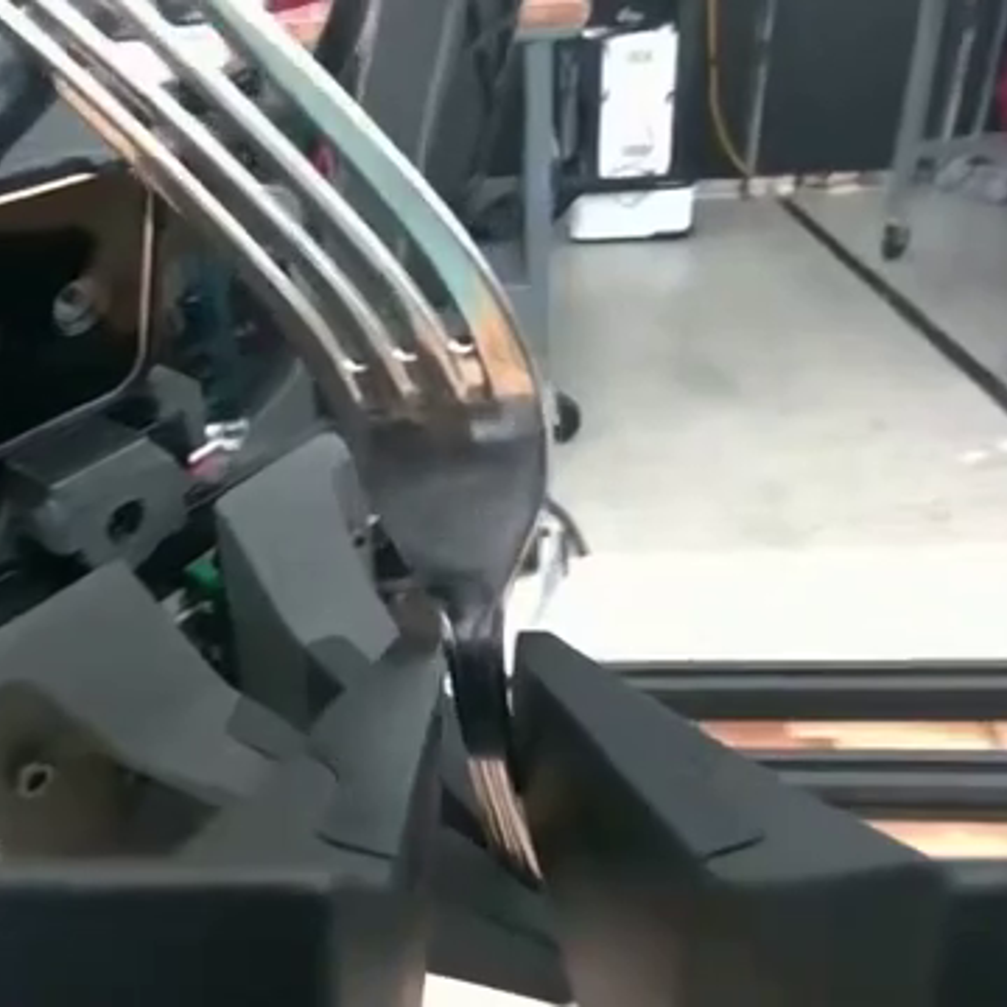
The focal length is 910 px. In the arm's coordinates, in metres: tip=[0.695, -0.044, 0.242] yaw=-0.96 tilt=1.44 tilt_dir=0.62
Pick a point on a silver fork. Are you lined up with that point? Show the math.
Silver fork: pixel (423, 337)
Going straight down, the gripper lands at: (470, 664)
Error right in the picture ≈ -0.002 m
Error up in the picture ≈ 0.004 m
Picture right, in the arm's axes = (cos(yaw), sin(yaw)) = (cos(-0.96), sin(-0.96)) = (0.574, -0.819)
Picture up, in the arm's axes = (-sin(yaw), cos(yaw)) = (0.819, 0.574)
Move = error right × picture right + error up × picture up = -0.002 × (0.574, -0.819) + 0.004 × (0.819, 0.574) = (0.002, 0.004) m
New position = tip + move = (0.695, -0.044) + (0.002, 0.004) = (0.697, -0.040) m
Distance to move = √(0.002² + 0.004²) = 0.004 m
Lined up (within 0.02 m)? 0.004 < 0.02, so yes
